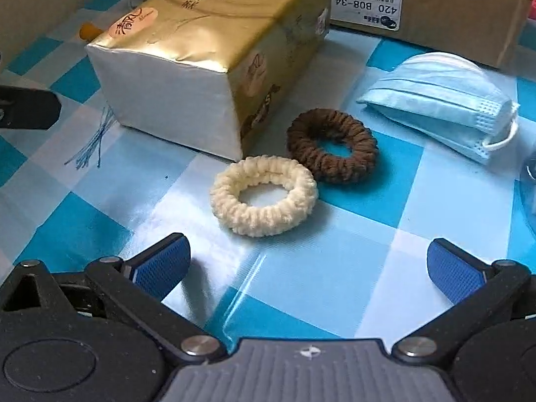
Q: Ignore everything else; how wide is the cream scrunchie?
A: 4.8 cm
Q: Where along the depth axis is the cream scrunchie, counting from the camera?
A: 17.5 cm
